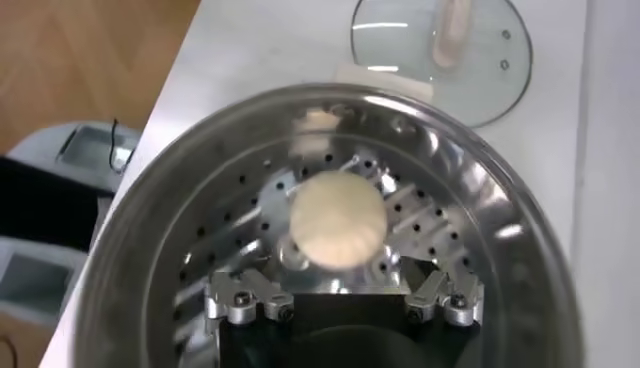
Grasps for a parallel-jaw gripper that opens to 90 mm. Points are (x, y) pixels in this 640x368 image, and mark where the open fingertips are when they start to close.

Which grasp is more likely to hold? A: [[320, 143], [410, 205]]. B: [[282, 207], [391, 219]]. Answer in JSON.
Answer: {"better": "B", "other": "slips"}

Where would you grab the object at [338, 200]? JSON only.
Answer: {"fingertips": [[289, 190], [384, 252]]}

